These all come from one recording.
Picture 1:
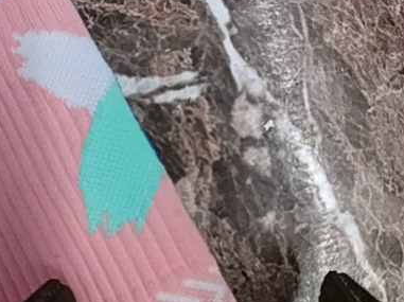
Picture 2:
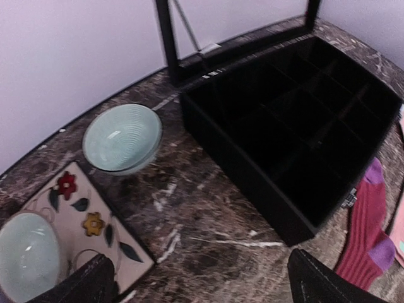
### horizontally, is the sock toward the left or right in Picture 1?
Left.

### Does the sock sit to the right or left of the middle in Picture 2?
Right.

